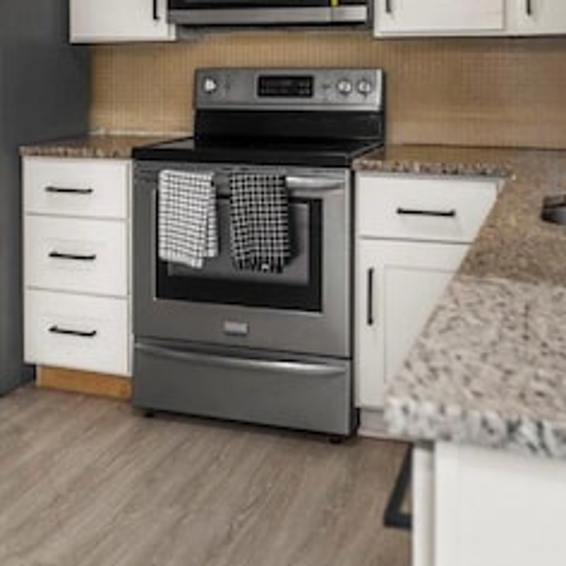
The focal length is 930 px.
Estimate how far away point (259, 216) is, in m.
2.975
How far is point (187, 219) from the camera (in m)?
3.074
